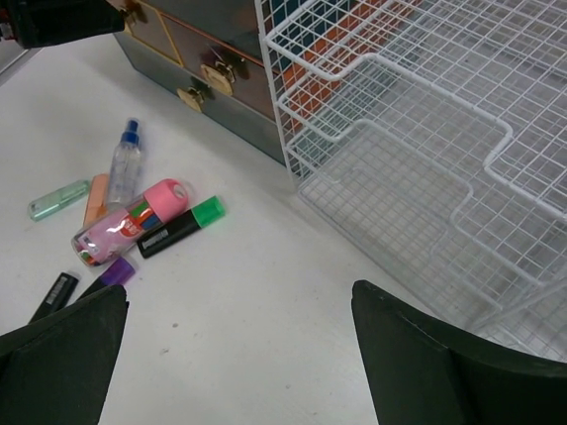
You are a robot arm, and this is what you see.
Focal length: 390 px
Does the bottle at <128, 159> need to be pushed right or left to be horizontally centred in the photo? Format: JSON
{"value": "right"}

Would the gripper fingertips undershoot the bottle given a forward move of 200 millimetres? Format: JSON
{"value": true}

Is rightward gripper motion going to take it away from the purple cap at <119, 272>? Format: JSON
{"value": true}

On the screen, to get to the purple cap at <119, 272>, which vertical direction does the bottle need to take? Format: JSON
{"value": "down"}

